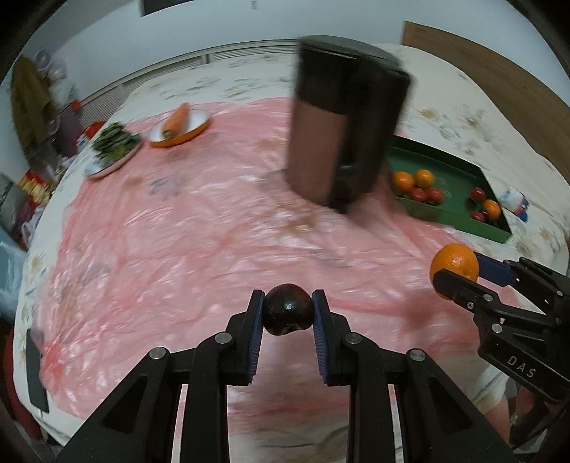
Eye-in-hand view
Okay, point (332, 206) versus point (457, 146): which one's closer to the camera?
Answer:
point (332, 206)
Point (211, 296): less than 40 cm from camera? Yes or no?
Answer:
yes
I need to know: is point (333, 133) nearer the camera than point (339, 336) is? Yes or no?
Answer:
no
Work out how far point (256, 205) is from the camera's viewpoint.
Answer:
roughly 30.3 cm
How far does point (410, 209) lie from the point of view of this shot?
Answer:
roughly 29.6 cm
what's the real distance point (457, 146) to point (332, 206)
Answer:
roughly 51.0 cm
